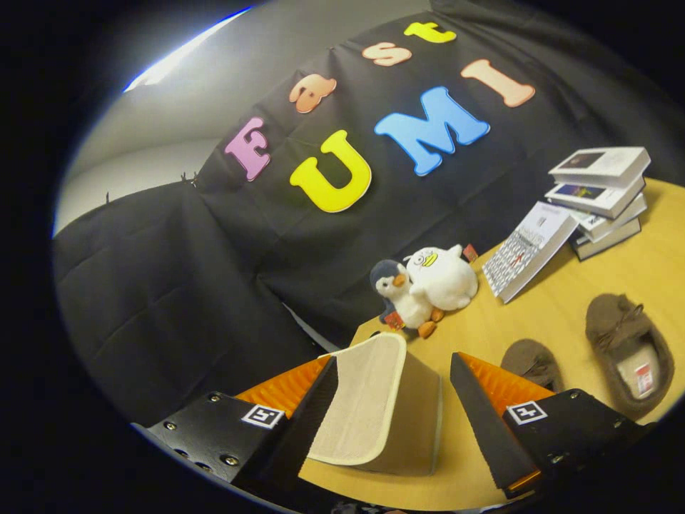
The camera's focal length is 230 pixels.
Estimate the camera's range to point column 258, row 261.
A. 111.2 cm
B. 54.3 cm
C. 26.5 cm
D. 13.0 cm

A. 111.2 cm

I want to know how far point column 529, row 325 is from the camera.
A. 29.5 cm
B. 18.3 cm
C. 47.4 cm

A. 29.5 cm

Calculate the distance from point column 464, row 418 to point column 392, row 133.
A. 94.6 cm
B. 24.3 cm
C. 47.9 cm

A. 94.6 cm

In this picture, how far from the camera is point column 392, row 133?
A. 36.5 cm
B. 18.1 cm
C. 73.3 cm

C. 73.3 cm

